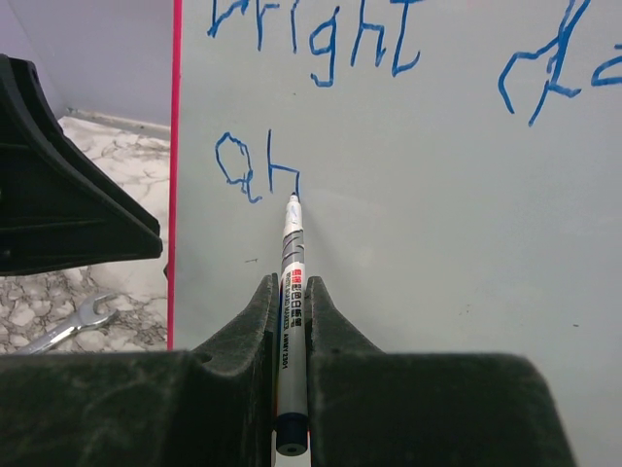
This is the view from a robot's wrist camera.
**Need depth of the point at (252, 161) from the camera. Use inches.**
8.2 in

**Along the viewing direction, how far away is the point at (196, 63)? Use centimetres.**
20.2 cm

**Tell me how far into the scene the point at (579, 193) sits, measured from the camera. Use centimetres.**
14.4 cm

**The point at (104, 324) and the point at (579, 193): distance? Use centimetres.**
44.4 cm

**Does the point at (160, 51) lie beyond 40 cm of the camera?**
yes

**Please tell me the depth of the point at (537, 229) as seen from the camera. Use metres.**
0.155 m

